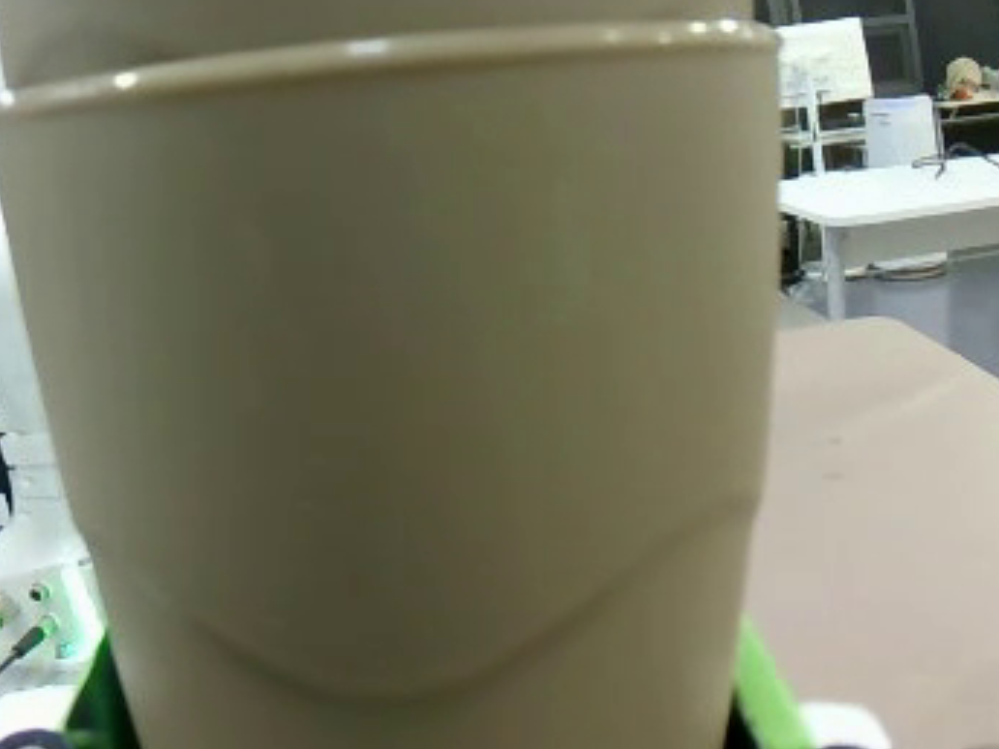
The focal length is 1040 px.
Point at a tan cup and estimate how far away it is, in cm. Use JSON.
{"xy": [399, 317], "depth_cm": 6.8}
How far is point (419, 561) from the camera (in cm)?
7.3
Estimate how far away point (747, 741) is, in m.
0.10
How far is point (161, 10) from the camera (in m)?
0.07
